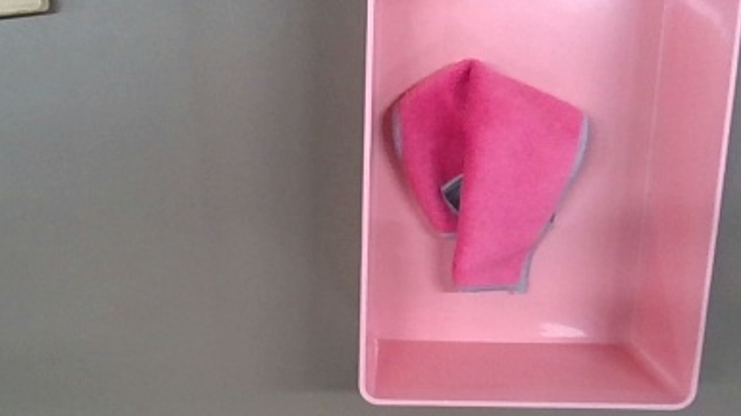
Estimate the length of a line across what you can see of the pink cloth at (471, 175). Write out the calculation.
True size ≈ 13.4 cm
Edge pixels: (394, 142), (554, 211)
Size in the image = √((554 − 394)² + (211 − 142)²) = 174 px
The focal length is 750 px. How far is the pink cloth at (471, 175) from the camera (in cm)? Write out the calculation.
Depth = focal length × true size / size in the image = 750 × 13.4 / 174 = 57.8 cm
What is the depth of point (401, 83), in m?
0.58
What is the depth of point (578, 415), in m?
0.64
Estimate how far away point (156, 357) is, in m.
0.63
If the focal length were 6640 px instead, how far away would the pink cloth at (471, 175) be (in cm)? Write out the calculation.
Depth = focal length × true size / size in the image = 6640 × 13.4 / 174 = 511.4 cm
